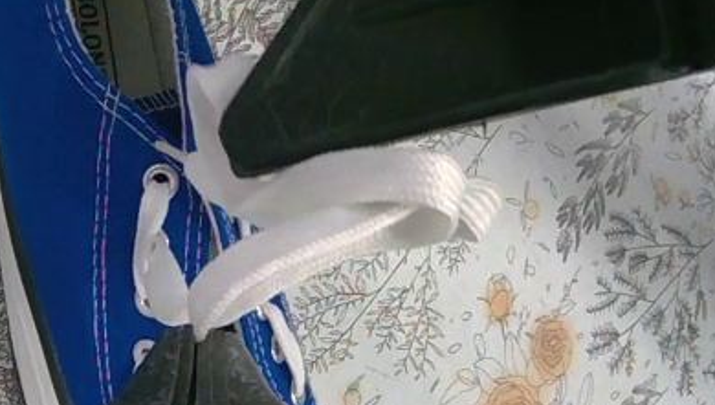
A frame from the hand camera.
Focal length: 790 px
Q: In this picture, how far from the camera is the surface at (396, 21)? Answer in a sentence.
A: From where the picture was taken, the surface at (396, 21) is about 14.9 centimeters away.
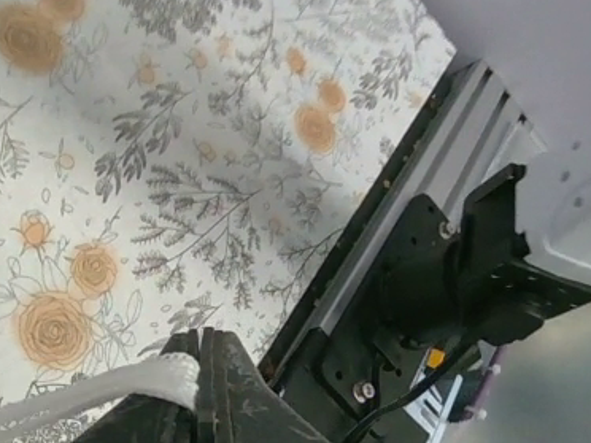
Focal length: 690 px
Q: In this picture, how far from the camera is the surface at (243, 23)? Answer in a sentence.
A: From where the picture was taken, the surface at (243, 23) is about 51.2 centimeters away.
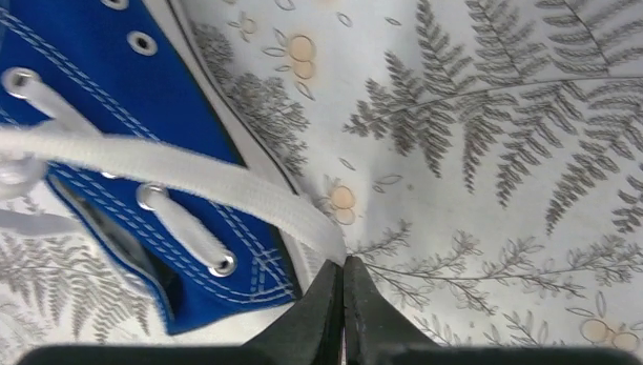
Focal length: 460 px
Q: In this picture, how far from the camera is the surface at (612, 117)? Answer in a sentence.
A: From where the picture was taken, the surface at (612, 117) is about 13.8 centimeters away.
